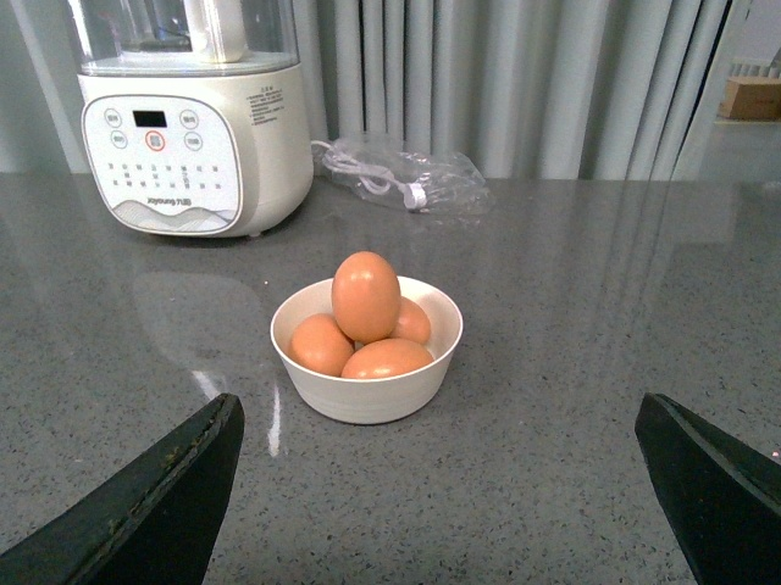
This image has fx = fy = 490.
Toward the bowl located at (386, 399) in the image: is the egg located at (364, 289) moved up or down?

down

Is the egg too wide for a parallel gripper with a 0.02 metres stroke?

Yes.

